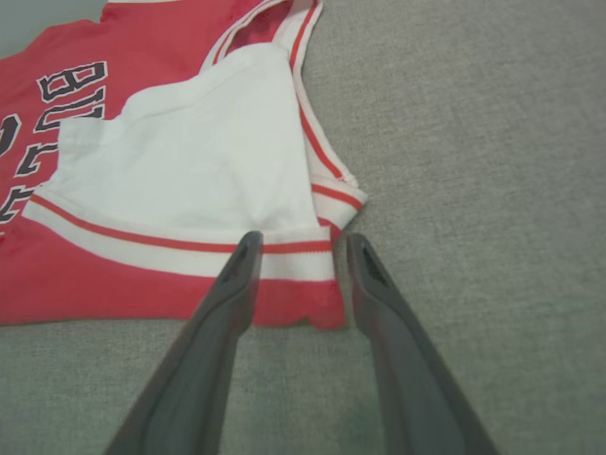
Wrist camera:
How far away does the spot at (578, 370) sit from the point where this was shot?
The camera is 8.7 centimetres from the spot at (578, 370).
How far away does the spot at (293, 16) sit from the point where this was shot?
The camera is 17.6 centimetres from the spot at (293, 16).
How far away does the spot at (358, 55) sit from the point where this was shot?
The camera is 15.5 centimetres from the spot at (358, 55).
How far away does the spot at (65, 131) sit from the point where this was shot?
The camera is 16.2 centimetres from the spot at (65, 131).
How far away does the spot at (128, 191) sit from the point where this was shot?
The camera is 14.9 centimetres from the spot at (128, 191).
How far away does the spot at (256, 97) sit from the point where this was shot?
The camera is 14.6 centimetres from the spot at (256, 97).
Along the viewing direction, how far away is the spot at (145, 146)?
The spot at (145, 146) sits about 15.8 centimetres away.
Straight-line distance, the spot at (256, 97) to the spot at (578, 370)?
About 15.9 centimetres apart.
